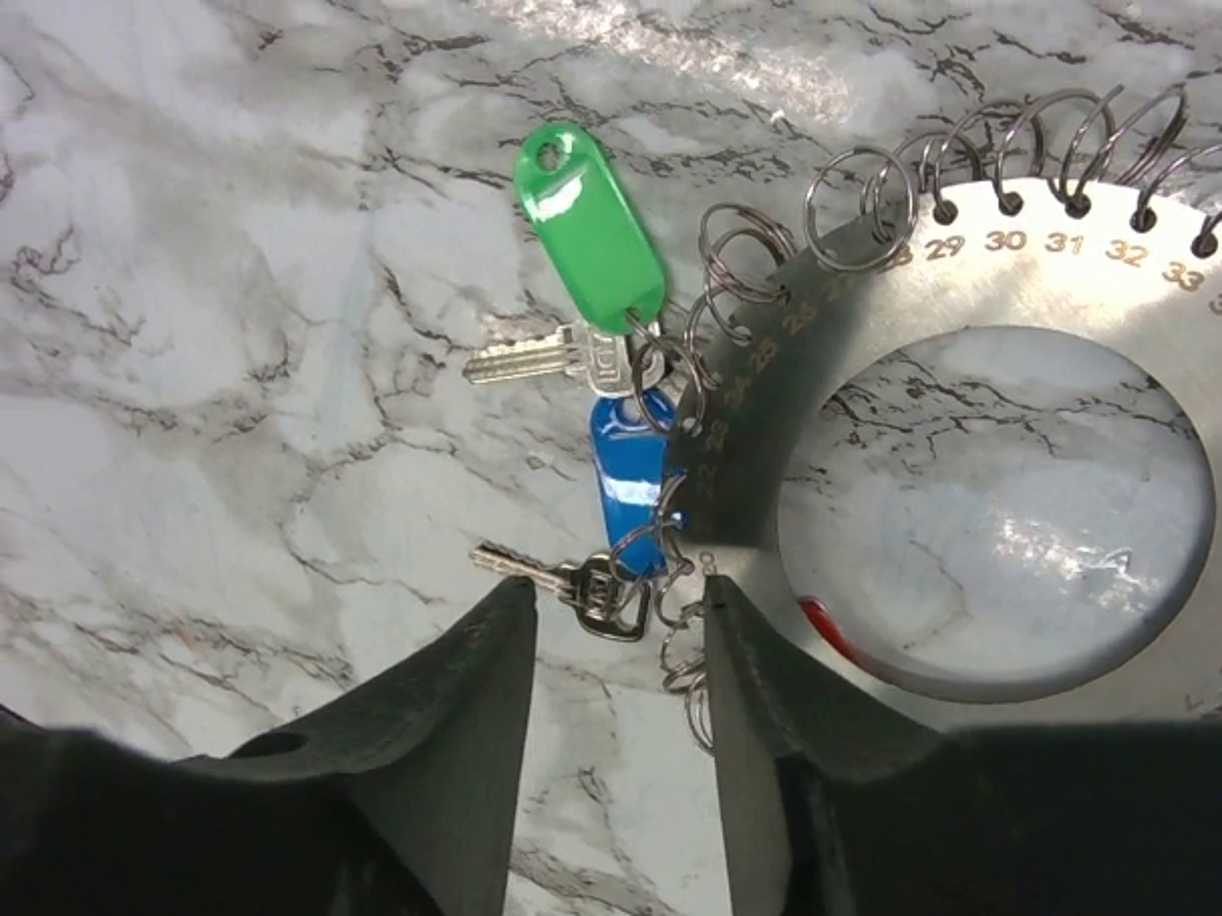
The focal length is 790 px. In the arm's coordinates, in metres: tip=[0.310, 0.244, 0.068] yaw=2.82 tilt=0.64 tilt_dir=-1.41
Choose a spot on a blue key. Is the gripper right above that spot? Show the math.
Blue key: at (629, 451)
Spot straight below the gripper: (679, 520)
Error right in the picture ≈ -0.014 m
Error up in the picture ≈ 0.013 m
Picture right, in the arm's axes = (cos(yaw), sin(yaw)) = (cos(2.82), sin(2.82)) = (-0.949, 0.316)
Picture up, in the arm's axes = (-sin(yaw), cos(yaw)) = (-0.316, -0.949)
Move = error right × picture right + error up × picture up = -0.014 × (-0.949, 0.316) + 0.013 × (-0.316, -0.949) = (0.009, -0.017) m
Target = tip + move = (0.310, 0.244) + (0.009, -0.017) = (0.319, 0.227) m
Length of the move = √(0.009² + (-0.017)²) = 0.019 m
Lined up (within 0.02 m)? 0.019 < 0.02, so yes
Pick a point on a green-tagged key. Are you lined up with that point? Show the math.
Green-tagged key: at (584, 220)
Spot straight below the gripper: (679, 520)
Error right in the picture ≈ -0.022 m
Error up in the picture ≈ 0.067 m
Picture right, in the arm's axes = (cos(yaw), sin(yaw)) = (cos(2.82), sin(2.82)) = (-0.949, 0.316)
Picture up, in the arm's axes = (-sin(yaw), cos(yaw)) = (-0.316, -0.949)
Move = error right × picture right + error up × picture up = -0.022 × (-0.949, 0.316) + 0.067 × (-0.316, -0.949) = (0.000, -0.071) m
Target = tip + move = (0.310, 0.244) + (0.000, -0.071) = (0.310, 0.173) m
Length of the move = √(0.000² + (-0.071)²) = 0.071 m
Lined up (within 0.02 m)? 0.071 ≥ 0.02, so no
